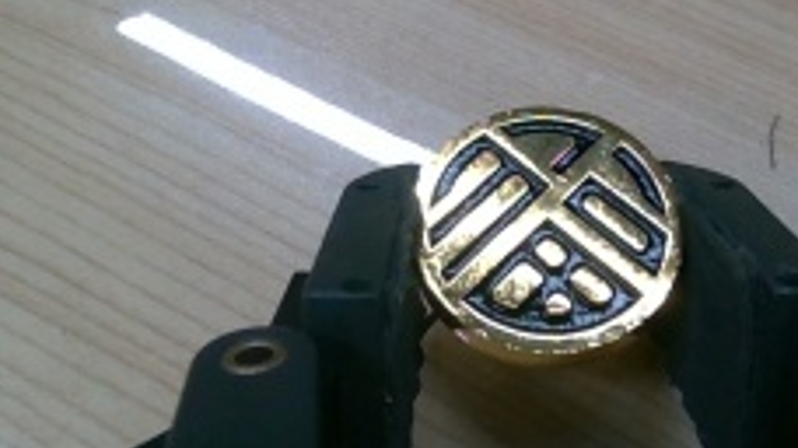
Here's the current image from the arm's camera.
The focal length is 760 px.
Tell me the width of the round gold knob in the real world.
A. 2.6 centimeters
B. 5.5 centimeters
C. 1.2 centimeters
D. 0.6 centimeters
A
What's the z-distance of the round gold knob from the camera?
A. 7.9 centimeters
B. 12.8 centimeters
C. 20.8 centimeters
A
